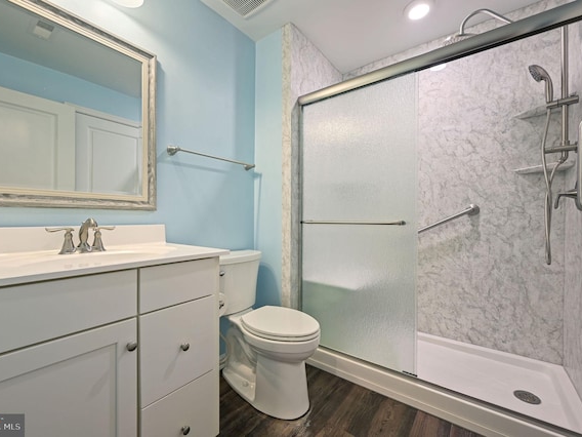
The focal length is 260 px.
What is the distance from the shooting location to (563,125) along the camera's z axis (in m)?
1.37

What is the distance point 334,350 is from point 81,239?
1519 millimetres

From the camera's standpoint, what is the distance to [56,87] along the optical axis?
40.4 inches

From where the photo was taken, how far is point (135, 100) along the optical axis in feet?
4.14

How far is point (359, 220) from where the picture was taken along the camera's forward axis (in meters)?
1.57

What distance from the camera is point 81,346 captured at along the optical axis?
680 mm

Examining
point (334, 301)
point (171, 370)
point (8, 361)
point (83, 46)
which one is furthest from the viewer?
point (334, 301)

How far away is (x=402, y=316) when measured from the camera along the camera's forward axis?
1413mm

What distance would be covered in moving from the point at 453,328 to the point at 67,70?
2748mm

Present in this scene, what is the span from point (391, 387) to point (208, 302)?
3.70 ft

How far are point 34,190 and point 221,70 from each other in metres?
1.26

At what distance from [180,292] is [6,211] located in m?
0.71

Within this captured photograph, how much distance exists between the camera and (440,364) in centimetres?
166

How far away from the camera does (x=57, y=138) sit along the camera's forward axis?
1024mm

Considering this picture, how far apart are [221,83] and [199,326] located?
59.1 inches

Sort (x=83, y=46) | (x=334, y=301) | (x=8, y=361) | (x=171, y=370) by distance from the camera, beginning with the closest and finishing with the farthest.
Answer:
1. (x=8, y=361)
2. (x=171, y=370)
3. (x=83, y=46)
4. (x=334, y=301)

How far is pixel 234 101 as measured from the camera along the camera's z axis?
178 cm

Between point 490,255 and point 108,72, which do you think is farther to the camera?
point 490,255

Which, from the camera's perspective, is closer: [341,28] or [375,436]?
[375,436]

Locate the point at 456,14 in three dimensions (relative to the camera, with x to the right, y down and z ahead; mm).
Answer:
(1078, -1333, 1717)

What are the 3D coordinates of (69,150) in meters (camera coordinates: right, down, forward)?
(-0.95, -0.29, 1.06)

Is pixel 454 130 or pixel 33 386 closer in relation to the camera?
pixel 33 386

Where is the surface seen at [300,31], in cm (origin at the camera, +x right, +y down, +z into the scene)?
(6, -134, 183)
